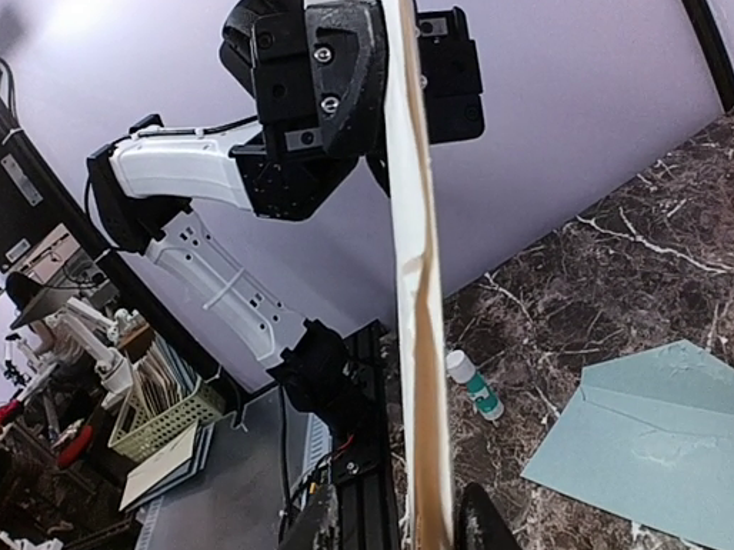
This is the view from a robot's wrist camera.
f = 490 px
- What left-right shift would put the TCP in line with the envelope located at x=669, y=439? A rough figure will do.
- 22 cm right.
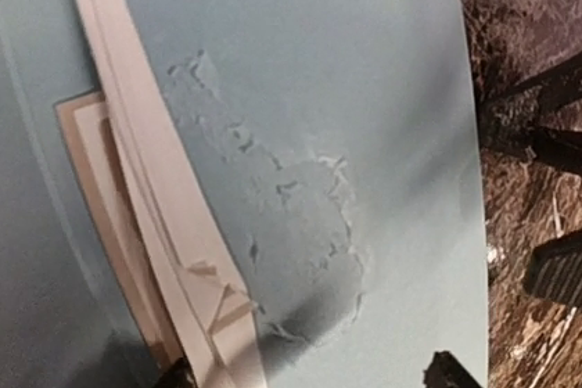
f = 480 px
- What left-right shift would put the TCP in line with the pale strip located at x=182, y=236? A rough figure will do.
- 3 cm left.
